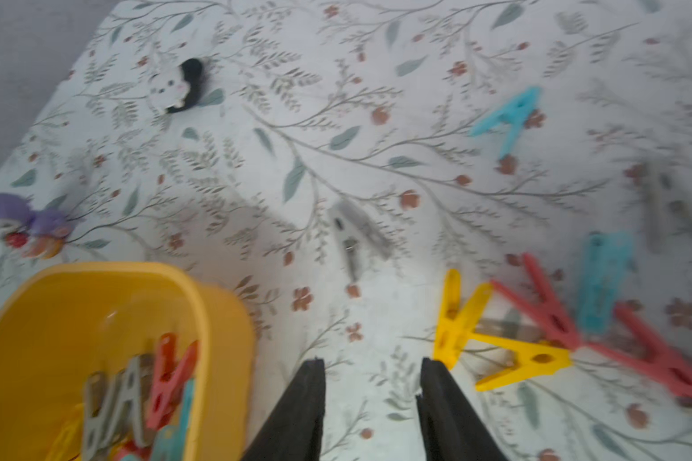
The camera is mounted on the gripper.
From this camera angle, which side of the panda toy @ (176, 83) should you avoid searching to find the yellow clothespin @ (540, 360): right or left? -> left
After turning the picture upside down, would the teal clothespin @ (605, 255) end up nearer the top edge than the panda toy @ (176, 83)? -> yes
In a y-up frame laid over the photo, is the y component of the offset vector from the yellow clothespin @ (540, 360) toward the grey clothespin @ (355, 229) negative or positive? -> positive
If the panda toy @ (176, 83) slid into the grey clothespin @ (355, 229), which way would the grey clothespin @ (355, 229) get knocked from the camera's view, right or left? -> right
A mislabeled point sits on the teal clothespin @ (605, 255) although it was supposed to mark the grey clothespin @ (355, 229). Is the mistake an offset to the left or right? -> right
